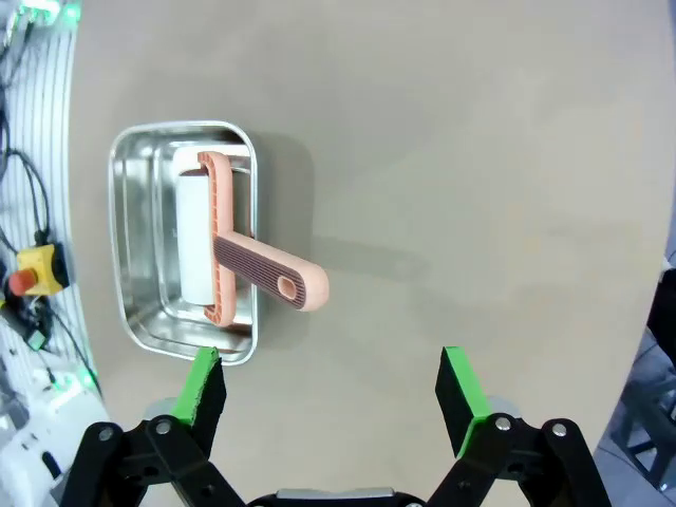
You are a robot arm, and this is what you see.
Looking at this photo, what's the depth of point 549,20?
23.5cm, roughly.
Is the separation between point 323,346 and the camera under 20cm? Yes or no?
No.
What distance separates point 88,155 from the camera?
It's roughly 32.0cm from the lens.
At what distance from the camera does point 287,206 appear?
It's about 30.6cm away.
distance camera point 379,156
Estimated at 28.6cm.
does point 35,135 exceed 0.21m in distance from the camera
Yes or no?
Yes.
